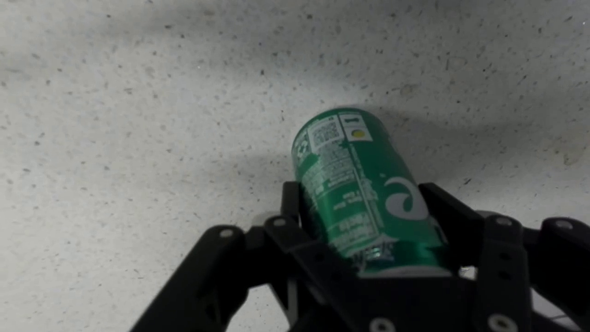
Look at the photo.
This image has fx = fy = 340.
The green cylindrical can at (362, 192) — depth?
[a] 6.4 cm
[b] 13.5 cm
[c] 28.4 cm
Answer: b
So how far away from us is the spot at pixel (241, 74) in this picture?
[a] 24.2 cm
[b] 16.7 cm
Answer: b
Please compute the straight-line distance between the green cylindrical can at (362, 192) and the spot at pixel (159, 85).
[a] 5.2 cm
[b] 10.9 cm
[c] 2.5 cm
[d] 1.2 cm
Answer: b
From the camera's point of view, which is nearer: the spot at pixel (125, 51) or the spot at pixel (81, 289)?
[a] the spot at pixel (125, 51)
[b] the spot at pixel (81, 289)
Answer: a
